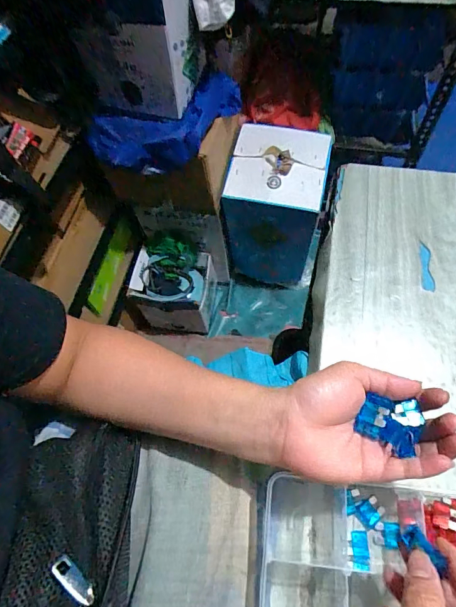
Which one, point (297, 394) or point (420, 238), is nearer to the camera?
point (297, 394)

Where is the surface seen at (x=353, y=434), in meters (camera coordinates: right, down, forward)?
(0.094, 0.099, 0.281)

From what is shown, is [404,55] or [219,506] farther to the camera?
[404,55]

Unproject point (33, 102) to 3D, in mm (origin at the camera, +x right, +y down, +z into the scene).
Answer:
(-349, -362, 676)

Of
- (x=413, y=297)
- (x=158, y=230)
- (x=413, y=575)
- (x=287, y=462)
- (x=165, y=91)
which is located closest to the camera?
(x=413, y=575)

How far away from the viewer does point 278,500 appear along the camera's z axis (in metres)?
0.328

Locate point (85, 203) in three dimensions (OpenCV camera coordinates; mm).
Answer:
(-369, -258, 977)

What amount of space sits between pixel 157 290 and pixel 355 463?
3.089 ft

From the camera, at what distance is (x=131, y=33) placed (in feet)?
1.994

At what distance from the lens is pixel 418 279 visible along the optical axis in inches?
15.93

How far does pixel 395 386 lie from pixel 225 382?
0.432 feet

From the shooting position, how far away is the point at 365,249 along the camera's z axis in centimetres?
42.8

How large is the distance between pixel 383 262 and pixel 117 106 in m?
0.636

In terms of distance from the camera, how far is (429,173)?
471 mm

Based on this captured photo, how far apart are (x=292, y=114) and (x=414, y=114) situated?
0.316 metres

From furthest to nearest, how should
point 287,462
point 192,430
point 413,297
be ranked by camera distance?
point 413,297, point 192,430, point 287,462

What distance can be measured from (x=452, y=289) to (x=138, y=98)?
26.23 inches

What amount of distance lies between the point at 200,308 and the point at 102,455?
2.522 ft

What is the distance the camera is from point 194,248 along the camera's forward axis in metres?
1.130

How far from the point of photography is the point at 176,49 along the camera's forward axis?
2.169ft

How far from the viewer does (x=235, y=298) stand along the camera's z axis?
1325mm

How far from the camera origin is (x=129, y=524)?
1.073 ft
